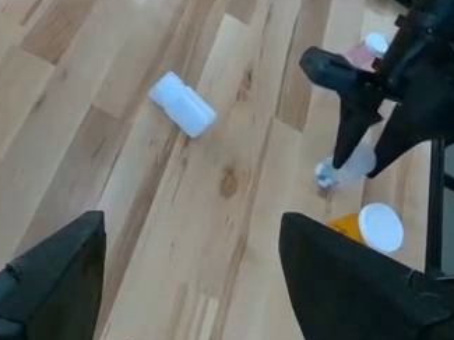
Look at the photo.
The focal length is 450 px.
<question>From the camera's view, to sweep the white cap at x=379, y=220 away from the gripper, do you sweep to the left?</question>
<answer>no</answer>
<question>If this photo were rotated 90 degrees clockwise, would the white bottle at x=190, y=112 be below or above the white cap at x=379, y=220?</question>
<answer>above</answer>
<question>If pixels are streamed from the bottom row upward, does the white bottle at x=190, y=112 arrive after the white cap at x=379, y=220?</question>
<answer>yes</answer>
<question>Which side of the photo, top or bottom, should a crop start from so that the white bottle at x=190, y=112 disappears before the white cap at x=379, y=220?</question>
<answer>top</answer>
